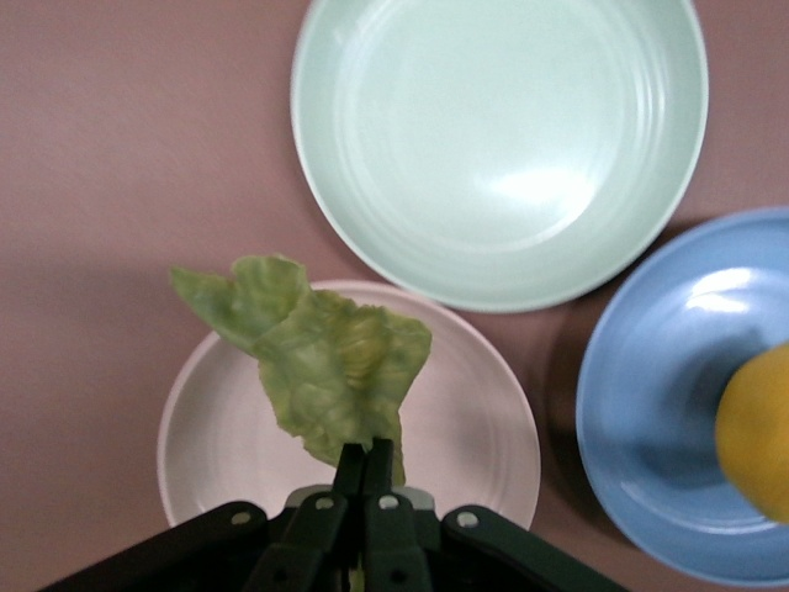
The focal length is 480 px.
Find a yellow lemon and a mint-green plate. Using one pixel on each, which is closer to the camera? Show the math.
Yellow lemon: at (752, 419), depth ≈ 21.9 cm
Mint-green plate: at (499, 148), depth ≈ 24.7 cm
Depths: 21.9 < 24.7
Closer to the camera: yellow lemon
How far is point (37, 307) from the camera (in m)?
0.266
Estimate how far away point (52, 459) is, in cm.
27.5
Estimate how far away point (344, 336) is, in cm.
15.2
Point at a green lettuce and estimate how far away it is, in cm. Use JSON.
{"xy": [340, 363], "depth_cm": 15.1}
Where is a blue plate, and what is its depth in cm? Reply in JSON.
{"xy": [703, 305], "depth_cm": 25.5}
